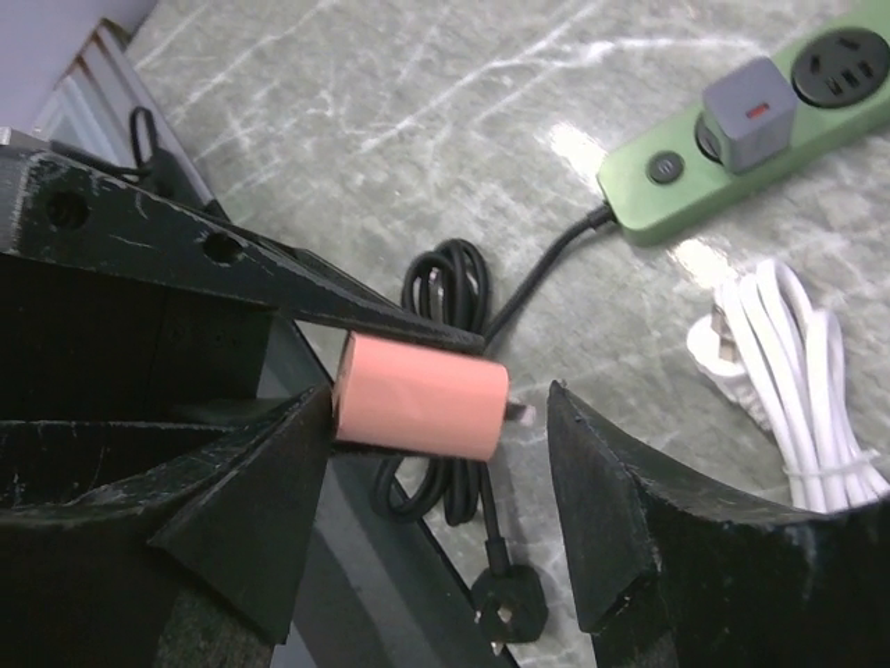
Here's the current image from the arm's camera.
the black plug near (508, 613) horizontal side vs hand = Right
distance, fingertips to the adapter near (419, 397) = 1.2 centimeters
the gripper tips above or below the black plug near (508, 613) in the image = Above
